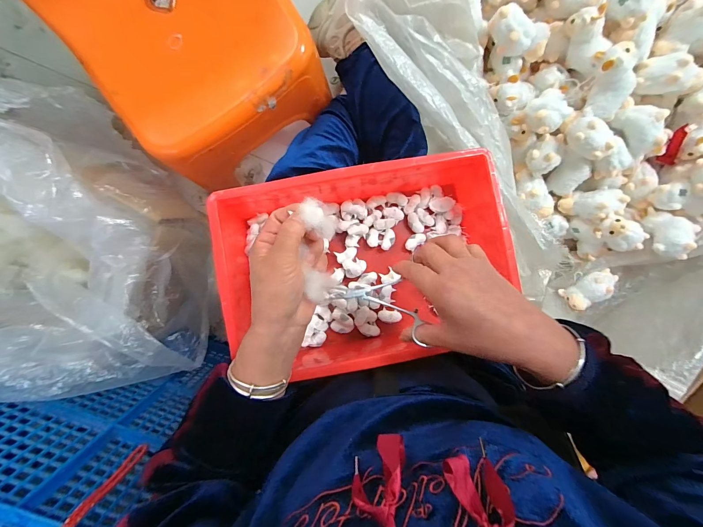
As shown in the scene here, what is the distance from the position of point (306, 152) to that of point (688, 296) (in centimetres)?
79.9

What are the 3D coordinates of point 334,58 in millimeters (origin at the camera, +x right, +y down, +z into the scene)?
(-37, -459, 686)

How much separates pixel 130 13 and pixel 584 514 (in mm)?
826

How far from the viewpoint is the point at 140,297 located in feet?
1.73

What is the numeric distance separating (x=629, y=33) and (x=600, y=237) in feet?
1.30

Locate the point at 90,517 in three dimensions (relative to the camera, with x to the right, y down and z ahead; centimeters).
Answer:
(-29.4, 28.6, 34.5)

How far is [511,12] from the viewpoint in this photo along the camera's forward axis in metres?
0.59

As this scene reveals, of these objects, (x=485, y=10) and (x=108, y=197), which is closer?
(x=108, y=197)

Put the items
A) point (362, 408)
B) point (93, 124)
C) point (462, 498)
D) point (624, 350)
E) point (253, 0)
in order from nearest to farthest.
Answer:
point (462, 498) < point (362, 408) < point (253, 0) < point (93, 124) < point (624, 350)

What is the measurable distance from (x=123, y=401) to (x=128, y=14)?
63.5 cm

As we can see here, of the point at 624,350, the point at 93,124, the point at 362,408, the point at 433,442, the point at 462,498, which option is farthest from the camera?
the point at 624,350

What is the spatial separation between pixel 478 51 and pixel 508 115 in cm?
14.9

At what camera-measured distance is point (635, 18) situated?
55.6 cm

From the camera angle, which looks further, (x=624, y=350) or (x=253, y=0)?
(x=624, y=350)

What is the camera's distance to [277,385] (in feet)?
1.02

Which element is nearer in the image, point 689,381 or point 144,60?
point 144,60

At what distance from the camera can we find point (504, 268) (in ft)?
1.30

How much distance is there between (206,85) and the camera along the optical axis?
48.7 cm

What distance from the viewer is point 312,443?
0.979 ft

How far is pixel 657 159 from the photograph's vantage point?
2.389ft

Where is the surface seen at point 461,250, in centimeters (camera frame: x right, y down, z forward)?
(11.2, -1.3, 31.2)

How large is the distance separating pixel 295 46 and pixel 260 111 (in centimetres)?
11.1

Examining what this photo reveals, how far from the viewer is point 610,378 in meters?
0.27
